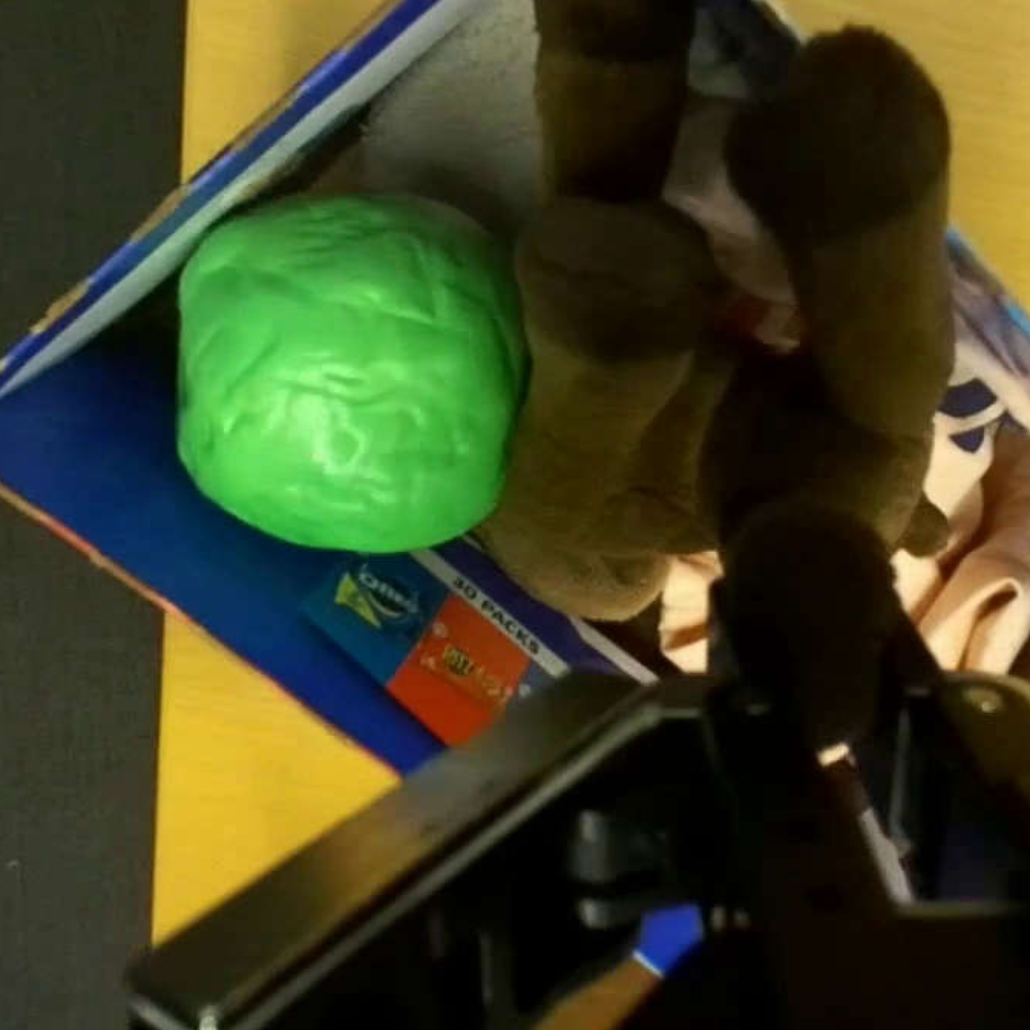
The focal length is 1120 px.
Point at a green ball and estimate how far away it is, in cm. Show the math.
Pixel: (353, 350)
Edge pixels: (351, 550), (355, 196)
Size in pixels = sqrt((355 - 351)^2 + (550 - 196)^2) = 354 px
Real size ≈ 7.0 cm
Distance from the camera = focal length * real size / size in pixels = 1120 * 7.0 / 354 = 22.1 cm
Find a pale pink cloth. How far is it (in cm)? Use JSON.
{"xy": [974, 590], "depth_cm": 31.7}
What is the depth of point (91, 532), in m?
0.222
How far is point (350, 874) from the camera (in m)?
0.098
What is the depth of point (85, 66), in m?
1.074
